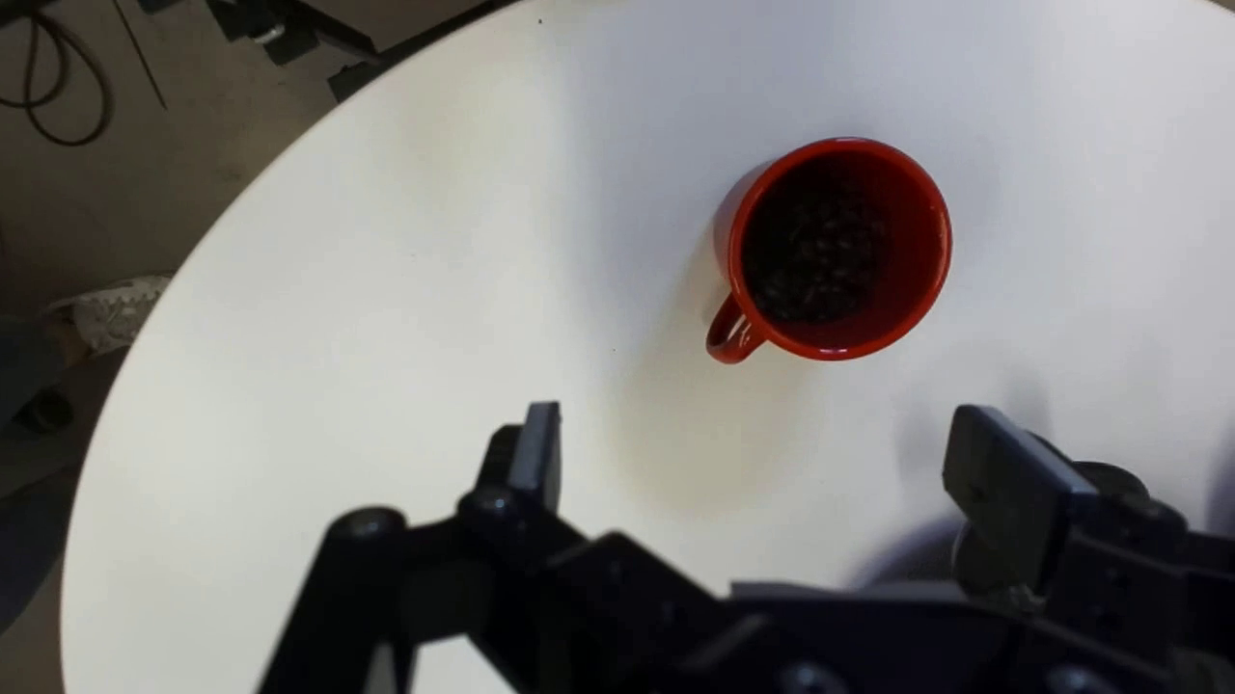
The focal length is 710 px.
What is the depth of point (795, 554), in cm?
42.5
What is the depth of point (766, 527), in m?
0.42
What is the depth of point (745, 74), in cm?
35.2
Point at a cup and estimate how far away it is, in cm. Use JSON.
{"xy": [916, 245], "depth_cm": 30.4}
